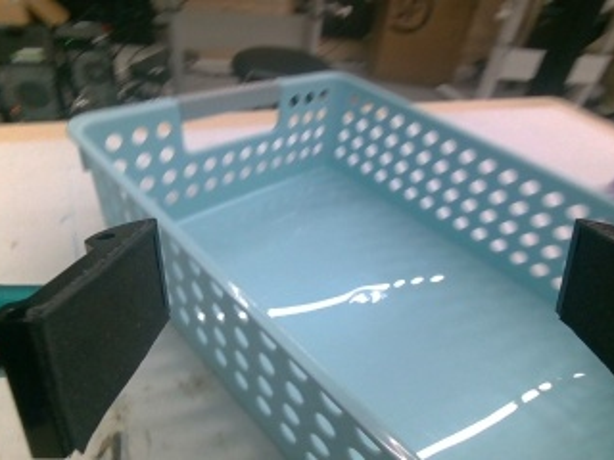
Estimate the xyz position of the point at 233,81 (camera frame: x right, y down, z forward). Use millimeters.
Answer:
(-389, -789, 2223)

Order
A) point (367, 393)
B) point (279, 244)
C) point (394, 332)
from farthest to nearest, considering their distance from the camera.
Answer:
point (279, 244) > point (394, 332) > point (367, 393)

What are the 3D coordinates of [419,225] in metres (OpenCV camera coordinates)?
(0.090, -0.004, 0.328)

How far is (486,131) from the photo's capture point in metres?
0.51

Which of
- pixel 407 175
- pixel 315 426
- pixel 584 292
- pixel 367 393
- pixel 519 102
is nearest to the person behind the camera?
pixel 584 292

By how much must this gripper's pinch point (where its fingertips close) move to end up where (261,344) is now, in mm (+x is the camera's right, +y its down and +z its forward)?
(-30, 31, 29)

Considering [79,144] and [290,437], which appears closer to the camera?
[290,437]

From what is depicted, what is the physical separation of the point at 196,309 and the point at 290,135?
192 millimetres

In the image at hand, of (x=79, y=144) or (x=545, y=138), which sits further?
(x=545, y=138)

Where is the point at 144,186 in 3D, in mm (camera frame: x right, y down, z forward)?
(-102, -27, 266)

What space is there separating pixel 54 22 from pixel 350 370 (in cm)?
244.4

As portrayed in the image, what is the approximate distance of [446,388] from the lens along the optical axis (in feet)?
0.71

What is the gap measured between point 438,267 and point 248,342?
17.9cm

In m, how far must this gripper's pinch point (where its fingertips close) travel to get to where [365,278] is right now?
0.16

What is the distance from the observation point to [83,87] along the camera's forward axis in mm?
1444

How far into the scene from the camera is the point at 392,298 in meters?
0.26

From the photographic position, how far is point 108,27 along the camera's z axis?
2369 millimetres

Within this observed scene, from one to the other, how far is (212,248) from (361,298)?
10.3 centimetres

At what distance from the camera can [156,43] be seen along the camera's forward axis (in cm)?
253.3

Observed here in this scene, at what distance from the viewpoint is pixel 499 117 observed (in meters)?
0.55

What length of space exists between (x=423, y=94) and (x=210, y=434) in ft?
8.37

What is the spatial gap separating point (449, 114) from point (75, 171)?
1.431 feet

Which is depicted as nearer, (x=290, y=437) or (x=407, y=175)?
(x=290, y=437)

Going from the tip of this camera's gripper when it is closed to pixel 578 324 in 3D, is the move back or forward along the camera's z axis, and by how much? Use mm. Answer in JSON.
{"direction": "back", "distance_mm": 23}

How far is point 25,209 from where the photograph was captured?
287 mm

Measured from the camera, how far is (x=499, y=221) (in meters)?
0.28

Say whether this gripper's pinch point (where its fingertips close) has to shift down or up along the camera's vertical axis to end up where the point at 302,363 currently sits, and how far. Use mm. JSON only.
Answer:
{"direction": "down", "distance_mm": 30}
